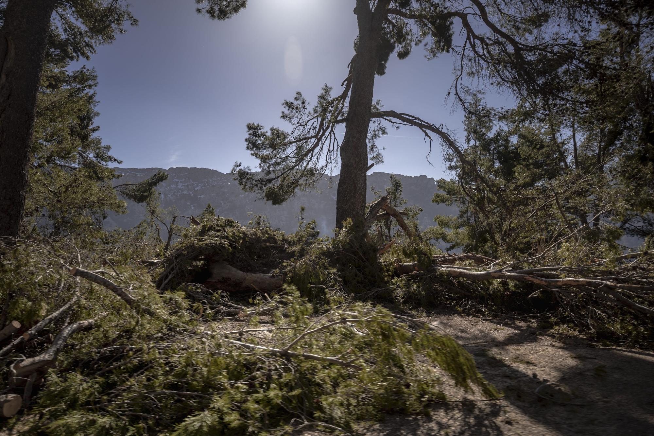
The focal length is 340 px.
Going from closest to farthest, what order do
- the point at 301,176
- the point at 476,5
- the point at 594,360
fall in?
the point at 594,360 < the point at 476,5 < the point at 301,176

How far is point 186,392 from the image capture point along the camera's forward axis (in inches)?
76.5

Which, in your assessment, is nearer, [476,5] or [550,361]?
[550,361]

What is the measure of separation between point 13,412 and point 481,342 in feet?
12.0

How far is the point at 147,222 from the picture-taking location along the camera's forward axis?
40.8 feet

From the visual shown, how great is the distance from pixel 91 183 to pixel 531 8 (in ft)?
38.5

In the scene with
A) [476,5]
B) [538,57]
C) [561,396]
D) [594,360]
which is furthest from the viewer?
[476,5]

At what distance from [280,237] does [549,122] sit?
231 inches

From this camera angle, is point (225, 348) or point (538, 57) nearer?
point (225, 348)

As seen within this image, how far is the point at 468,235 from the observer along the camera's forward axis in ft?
47.6

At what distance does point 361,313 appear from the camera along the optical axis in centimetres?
241

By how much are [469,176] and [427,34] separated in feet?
15.3

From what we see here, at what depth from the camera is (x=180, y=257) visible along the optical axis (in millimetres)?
5309

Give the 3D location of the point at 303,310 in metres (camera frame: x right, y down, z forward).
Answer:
(-0.18, 0.71, 2.63)

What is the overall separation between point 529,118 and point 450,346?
263 inches

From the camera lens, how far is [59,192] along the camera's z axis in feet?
28.7

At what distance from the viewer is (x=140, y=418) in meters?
1.84

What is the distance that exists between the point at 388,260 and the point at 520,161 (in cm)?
1534

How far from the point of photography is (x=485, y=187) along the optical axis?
27.5ft

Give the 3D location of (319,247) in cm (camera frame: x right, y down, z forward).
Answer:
(-12, 50, 584)

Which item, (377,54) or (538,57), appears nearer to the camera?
(538,57)

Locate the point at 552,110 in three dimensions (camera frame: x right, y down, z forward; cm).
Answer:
(426, -203, 650)

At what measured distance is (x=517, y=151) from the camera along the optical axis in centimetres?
1820
